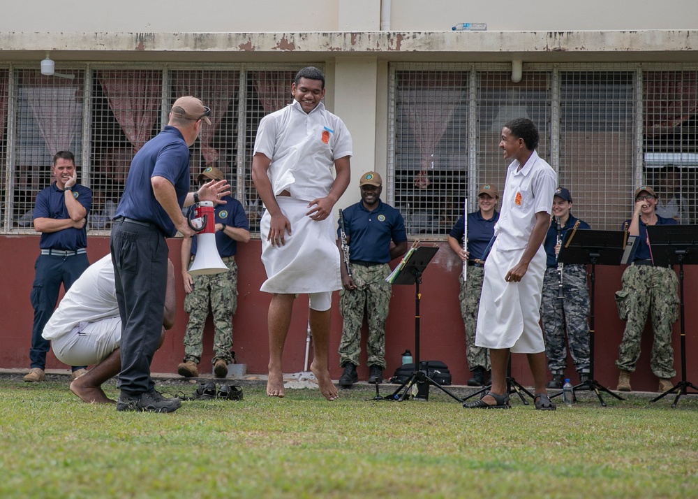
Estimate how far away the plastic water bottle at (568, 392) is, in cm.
1529.7
